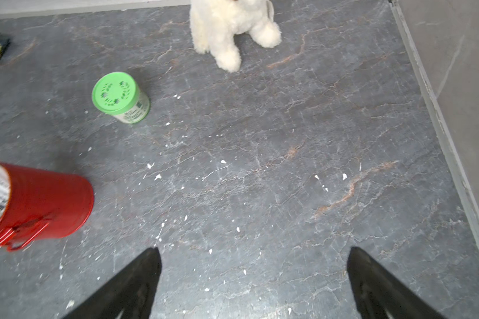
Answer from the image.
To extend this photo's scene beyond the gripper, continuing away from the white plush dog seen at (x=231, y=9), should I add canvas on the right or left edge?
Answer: Right
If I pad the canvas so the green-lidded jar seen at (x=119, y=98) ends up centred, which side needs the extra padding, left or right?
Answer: Left
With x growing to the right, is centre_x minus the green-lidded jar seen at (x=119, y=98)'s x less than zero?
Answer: No
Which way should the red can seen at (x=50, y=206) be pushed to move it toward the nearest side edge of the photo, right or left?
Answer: Left
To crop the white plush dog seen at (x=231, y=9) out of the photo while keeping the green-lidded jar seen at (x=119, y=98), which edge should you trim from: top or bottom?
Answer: Top
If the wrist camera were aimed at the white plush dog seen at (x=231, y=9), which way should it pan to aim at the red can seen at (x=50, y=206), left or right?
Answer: Left
